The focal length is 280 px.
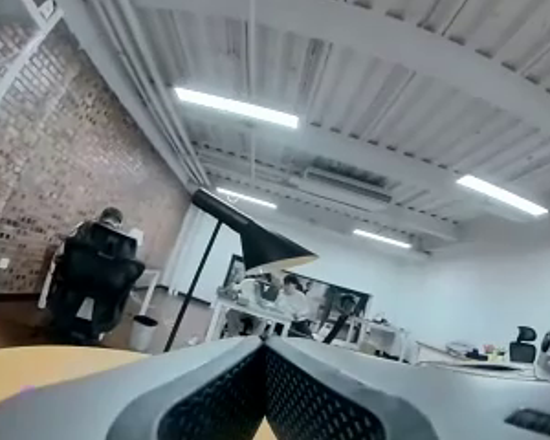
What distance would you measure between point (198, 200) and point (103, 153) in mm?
3144

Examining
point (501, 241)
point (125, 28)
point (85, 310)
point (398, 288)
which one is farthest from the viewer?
point (398, 288)

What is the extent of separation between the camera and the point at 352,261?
5927mm

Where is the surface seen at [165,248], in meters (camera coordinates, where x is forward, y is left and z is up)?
(6.124, 2.462, -0.668)

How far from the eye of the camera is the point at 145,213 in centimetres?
470.5

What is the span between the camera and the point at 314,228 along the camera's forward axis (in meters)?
6.03

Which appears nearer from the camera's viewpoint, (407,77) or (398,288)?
(407,77)

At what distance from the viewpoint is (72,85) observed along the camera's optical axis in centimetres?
215.0

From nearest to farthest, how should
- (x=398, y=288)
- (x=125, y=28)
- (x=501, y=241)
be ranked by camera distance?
(x=125, y=28) < (x=501, y=241) < (x=398, y=288)

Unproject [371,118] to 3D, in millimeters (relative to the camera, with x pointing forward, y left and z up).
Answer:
(2969, -1101, 1147)

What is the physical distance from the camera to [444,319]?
4896mm

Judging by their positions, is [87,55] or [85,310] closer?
[85,310]

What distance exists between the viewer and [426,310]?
5.62m

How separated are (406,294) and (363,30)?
5.56 m

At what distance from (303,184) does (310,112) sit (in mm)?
1538

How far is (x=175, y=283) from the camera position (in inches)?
233.08

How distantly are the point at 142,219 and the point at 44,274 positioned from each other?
2.19m

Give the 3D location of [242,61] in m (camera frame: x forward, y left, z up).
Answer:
(2.664, 0.338, 1.666)

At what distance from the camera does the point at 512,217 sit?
3.52 meters

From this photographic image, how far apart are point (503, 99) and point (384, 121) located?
54.81 inches

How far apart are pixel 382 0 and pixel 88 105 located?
2.90m

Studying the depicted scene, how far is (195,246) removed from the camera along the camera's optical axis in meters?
5.96
